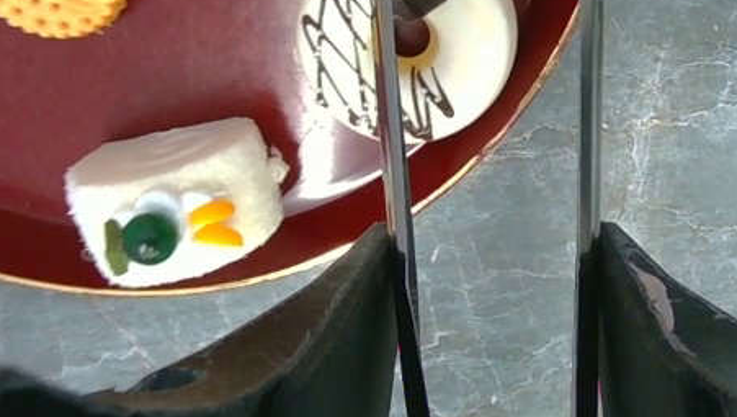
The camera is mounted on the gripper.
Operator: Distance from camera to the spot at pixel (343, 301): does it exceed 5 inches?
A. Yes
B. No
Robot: B.
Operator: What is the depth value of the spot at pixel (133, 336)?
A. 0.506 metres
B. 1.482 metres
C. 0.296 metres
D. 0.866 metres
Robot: C.
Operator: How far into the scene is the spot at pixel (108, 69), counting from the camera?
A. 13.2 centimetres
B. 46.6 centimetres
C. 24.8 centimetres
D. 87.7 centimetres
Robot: C.
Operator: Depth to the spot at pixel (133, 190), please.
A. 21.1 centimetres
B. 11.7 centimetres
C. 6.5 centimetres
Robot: A.
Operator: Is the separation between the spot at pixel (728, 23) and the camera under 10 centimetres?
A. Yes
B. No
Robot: B.
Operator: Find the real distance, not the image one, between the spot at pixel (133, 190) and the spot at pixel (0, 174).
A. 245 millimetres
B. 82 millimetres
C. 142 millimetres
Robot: B.
